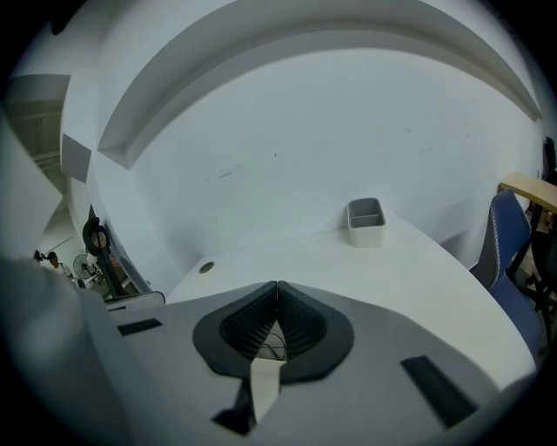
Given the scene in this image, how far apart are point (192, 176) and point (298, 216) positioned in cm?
37.4

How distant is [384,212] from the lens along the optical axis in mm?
354

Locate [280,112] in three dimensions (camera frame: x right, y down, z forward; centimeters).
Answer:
(0.2, -27.6, 28.2)

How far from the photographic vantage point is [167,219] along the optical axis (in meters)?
0.472

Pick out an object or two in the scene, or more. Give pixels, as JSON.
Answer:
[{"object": "glasses", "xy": [271, 347]}]

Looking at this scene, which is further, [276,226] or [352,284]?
[276,226]

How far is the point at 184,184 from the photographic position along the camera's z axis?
39.5 centimetres

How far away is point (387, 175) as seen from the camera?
12.14 inches

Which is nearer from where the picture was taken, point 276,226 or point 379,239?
point 379,239

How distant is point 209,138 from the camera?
325 mm

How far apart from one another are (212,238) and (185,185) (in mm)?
220

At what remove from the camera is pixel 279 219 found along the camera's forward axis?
409 mm

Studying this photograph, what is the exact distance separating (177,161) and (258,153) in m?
0.298

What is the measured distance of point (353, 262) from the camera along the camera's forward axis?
26.5cm

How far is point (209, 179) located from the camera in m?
0.379

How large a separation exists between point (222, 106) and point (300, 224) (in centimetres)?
42.0

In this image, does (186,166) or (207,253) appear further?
(207,253)

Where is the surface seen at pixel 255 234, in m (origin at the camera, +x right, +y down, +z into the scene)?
(-0.084, 0.049, 0.443)
